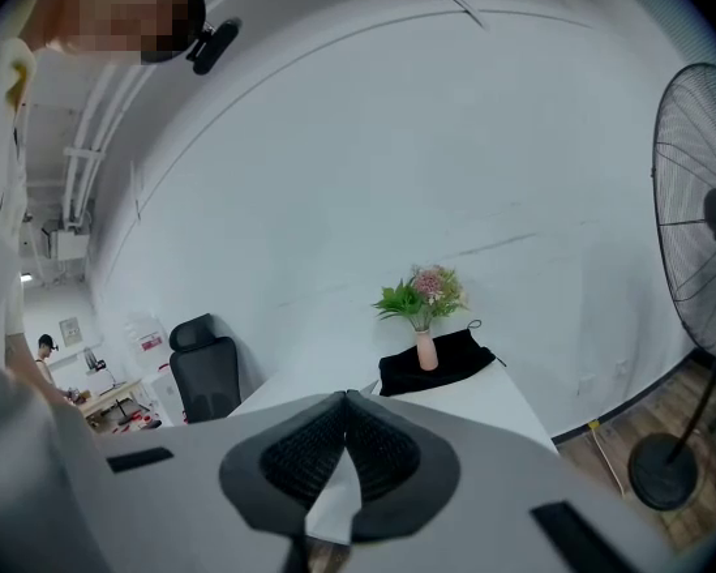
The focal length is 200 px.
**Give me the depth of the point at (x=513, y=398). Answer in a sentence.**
The camera is separated from the point at (x=513, y=398) by 33 centimetres.

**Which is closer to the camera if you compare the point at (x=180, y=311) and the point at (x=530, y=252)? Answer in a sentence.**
Between the point at (x=180, y=311) and the point at (x=530, y=252), the one closer to the camera is the point at (x=530, y=252).

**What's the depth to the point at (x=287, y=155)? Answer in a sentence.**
The distance from the camera to the point at (x=287, y=155) is 69 centimetres.

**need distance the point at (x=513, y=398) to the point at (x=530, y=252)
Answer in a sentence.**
distance from the point at (x=513, y=398) to the point at (x=530, y=252) is roughly 47 centimetres

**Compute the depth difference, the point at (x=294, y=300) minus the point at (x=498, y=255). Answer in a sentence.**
The additional distance from the camera to the point at (x=294, y=300), beyond the point at (x=498, y=255), is 21 centimetres.

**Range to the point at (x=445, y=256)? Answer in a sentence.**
Measured from the camera, the point at (x=445, y=256) is 62 centimetres away.

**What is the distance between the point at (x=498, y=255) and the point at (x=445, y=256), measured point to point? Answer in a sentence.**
The straight-line distance between the point at (x=498, y=255) and the point at (x=445, y=256) is 18 centimetres.

